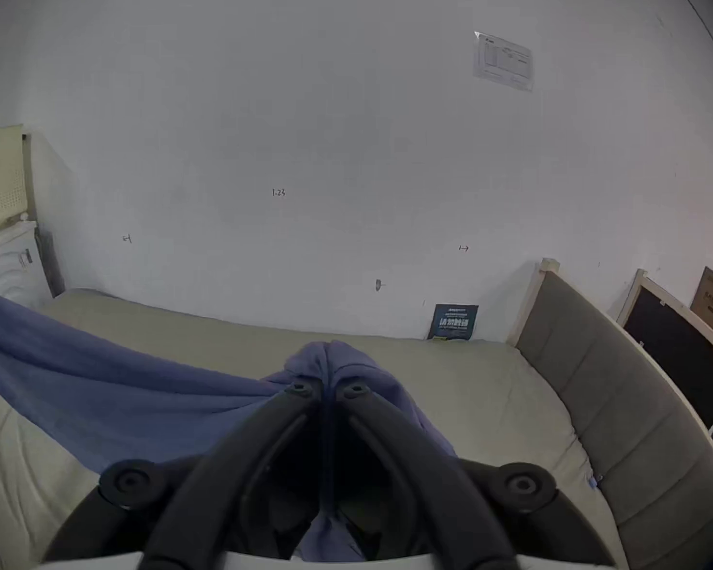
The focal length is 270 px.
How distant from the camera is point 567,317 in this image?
0.69 meters

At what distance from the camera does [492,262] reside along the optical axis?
880 millimetres

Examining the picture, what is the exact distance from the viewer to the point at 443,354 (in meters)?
0.90

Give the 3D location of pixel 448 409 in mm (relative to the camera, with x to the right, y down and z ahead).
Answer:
(249, 337, 675)

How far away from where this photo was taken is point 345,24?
0.53 metres

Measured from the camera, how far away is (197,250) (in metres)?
0.82

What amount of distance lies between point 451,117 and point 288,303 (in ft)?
2.58

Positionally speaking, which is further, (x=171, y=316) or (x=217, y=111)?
(x=171, y=316)

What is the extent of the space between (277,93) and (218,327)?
782 millimetres

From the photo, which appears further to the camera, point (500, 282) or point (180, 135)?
point (500, 282)

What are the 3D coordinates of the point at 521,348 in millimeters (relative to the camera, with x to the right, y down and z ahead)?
(609, 246, 894)

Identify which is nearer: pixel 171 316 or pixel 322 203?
pixel 322 203

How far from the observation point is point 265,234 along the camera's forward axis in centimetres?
80.8

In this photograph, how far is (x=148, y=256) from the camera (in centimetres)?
82.8

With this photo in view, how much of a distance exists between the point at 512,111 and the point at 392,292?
2.332ft

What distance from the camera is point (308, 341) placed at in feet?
2.92

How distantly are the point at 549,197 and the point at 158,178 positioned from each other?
133.9cm

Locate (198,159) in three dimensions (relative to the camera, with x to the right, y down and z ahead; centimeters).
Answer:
(-48.5, -38.0, 68.9)

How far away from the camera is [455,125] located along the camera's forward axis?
26.56 inches

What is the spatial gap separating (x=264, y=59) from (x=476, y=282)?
0.99 m

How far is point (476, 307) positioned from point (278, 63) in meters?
1.03
